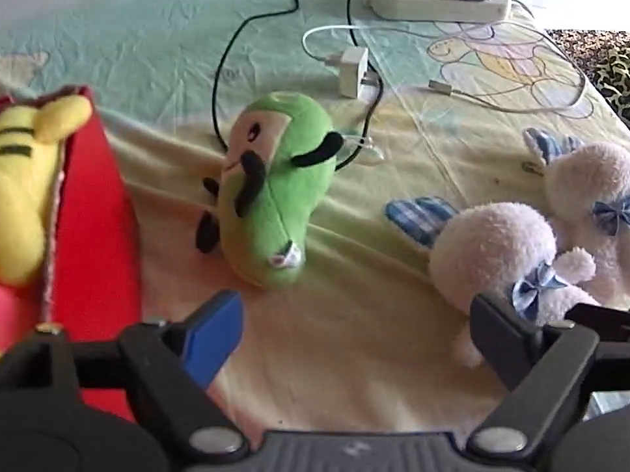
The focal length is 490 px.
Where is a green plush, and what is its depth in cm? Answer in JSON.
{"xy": [274, 198], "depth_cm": 28.3}
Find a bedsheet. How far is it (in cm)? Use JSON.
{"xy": [410, 88], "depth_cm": 46.2}
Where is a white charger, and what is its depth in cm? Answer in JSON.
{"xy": [353, 71], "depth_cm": 42.3}
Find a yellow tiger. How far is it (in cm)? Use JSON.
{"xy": [7, 205], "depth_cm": 15.7}
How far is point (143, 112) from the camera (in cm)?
41.9
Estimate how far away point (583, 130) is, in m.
0.438
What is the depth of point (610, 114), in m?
0.461
